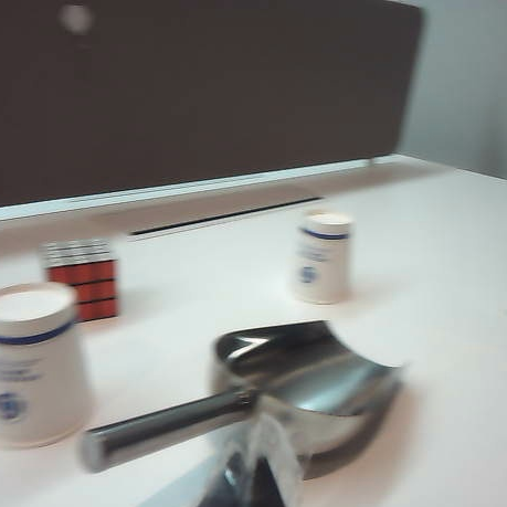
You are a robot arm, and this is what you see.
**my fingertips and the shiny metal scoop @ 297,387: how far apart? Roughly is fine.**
about 29 cm

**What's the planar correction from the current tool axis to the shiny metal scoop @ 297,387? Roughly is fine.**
right 1 cm and down 19 cm

